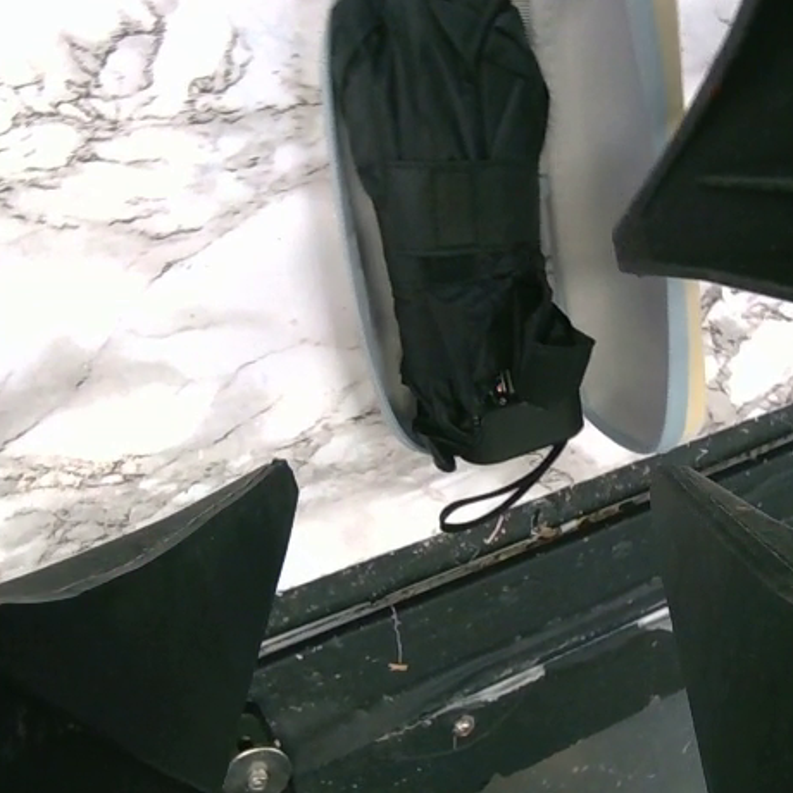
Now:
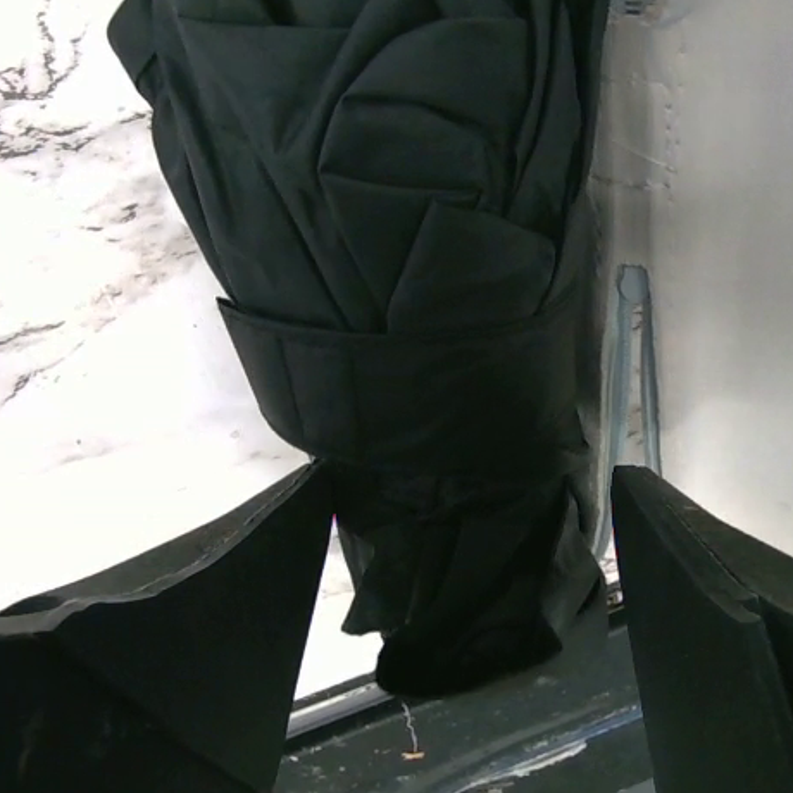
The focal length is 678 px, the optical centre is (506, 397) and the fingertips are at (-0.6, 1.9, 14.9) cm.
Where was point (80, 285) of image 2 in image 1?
[216, 204]
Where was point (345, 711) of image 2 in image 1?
[343, 617]
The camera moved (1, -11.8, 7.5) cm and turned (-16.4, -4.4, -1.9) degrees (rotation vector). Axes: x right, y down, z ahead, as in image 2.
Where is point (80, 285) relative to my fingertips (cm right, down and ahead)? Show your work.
In image 1: (216, 204)
Lens distortion: small
With the camera's turn undone = (216, 204) rotated by (16.4, 4.4, 1.9) degrees = (252, -31)
Disparity in y = -31 − 285 = -316 px
Pixels from centre = -31 − 397 = -428 px
Depth = (focal length × move down − pixels from centre × move ahead) / disparity = (678 × (-11.8) − (-428) × 7.5) / (-316) = (-8000.4 − (-3210)) / (-316) = -4790.4 / (-316) = 15.2 cm
Right of the camera ≈ -9.7 cm
Down from the camera ≈ -2.6 cm
Offset = (right, down, depth) − fingertips = (-9.7, -2.6, 15.2) − (-0.6, 1.9, 14.9) = (-9.1, -4.5, 0.3) cm
Would closing now pinch that exact spot? no
